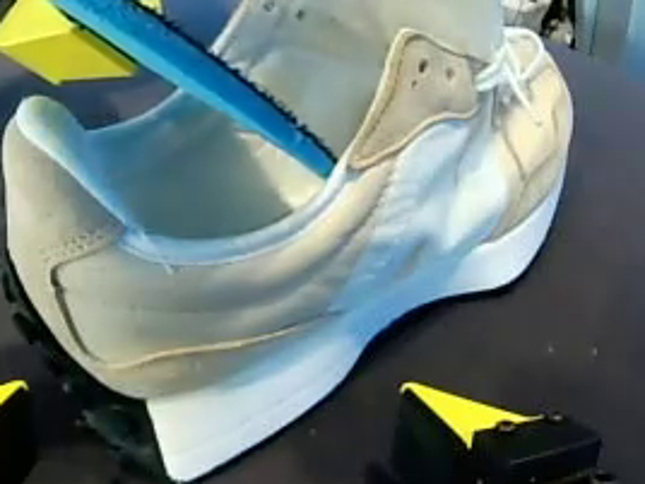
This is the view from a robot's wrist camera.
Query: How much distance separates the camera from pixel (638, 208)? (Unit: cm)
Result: Estimated at 25.1 centimeters.
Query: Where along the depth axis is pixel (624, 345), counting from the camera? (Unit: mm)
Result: 191 millimeters, roughly.
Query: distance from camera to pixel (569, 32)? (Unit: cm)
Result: Roughly 219.5 centimeters.
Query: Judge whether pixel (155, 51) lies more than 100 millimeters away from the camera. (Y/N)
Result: N
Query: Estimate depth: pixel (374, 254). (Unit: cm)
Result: 14.7 centimeters.
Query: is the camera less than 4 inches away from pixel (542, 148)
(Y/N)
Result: N
